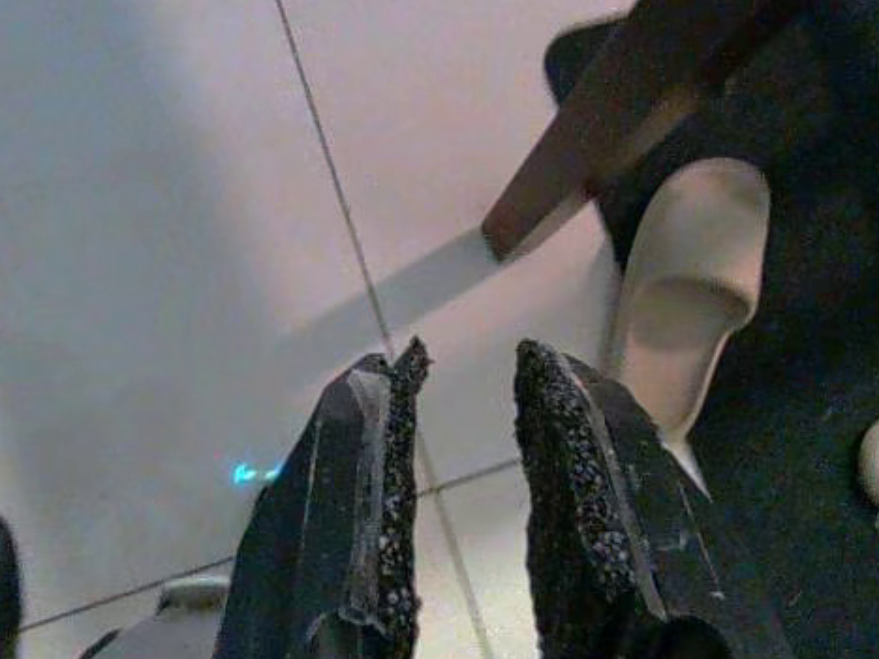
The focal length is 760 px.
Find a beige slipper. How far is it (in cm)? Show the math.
Position in the image: (693, 303)
Edge pixels: (624, 281), (750, 319)
Size in the image = sqrt((750 - 624)^2 + (319 - 281)^2) = 132 px
Actual size ≈ 10.6 cm
Distance = focal length * actual size / size in the image = 760 * 10.6 / 132 = 61.0 cm
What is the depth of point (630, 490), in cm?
7.8
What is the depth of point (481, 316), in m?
0.664
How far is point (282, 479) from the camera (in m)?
0.082
